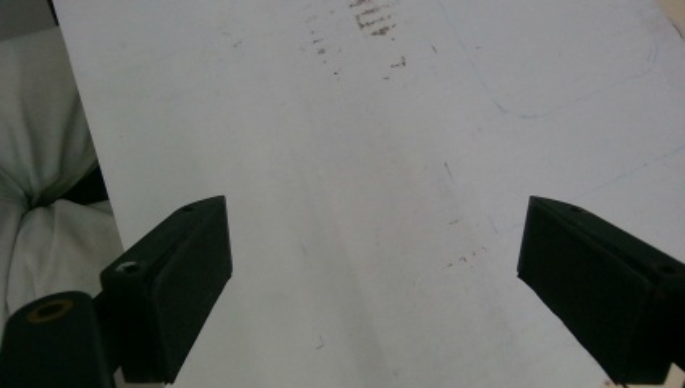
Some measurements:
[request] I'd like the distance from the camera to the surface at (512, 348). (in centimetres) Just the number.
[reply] 23.7
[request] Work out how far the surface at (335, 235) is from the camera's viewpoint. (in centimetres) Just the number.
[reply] 24.6
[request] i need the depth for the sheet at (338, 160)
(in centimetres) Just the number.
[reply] 26.0
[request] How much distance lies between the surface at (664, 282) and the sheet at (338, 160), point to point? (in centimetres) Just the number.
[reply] 21.1
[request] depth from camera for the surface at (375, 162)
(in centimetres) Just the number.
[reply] 26.2
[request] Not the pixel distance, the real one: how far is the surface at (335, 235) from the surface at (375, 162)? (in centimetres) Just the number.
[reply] 6.2
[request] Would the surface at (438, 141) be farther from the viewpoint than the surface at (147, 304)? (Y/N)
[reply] Y
